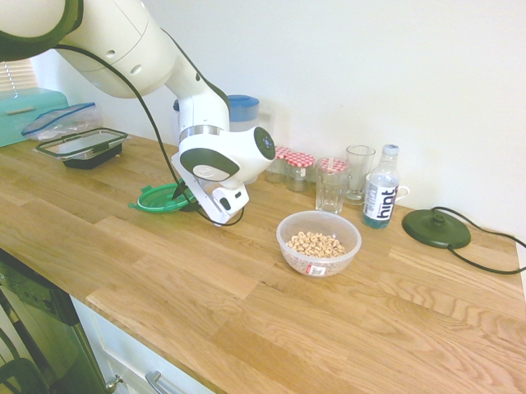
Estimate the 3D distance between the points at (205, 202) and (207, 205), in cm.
0.9
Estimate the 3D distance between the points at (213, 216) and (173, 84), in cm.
31.6
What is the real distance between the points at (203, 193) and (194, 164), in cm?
18.5
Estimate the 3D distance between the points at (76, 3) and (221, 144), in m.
0.329
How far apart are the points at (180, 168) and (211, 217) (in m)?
0.136
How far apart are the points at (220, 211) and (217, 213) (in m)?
0.012
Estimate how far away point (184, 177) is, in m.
0.743
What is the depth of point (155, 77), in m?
0.380
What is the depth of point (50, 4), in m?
0.211
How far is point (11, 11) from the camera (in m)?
0.194
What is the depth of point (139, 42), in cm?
34.4
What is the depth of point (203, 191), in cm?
72.8
